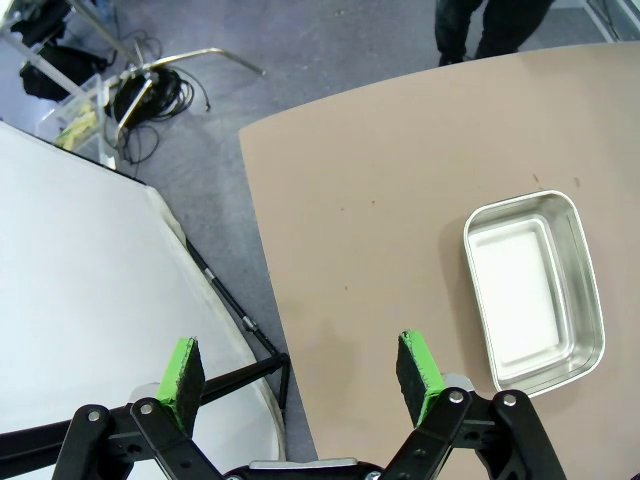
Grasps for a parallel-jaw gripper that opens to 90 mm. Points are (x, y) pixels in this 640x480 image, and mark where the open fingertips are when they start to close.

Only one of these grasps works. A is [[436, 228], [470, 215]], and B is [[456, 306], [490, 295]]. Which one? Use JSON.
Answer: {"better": "B", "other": "finger_hits_object"}

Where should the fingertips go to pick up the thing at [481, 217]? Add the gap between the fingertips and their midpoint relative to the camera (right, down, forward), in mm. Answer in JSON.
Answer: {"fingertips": [[464, 316], [488, 309]], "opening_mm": 26, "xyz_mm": [157, 67, 336]}

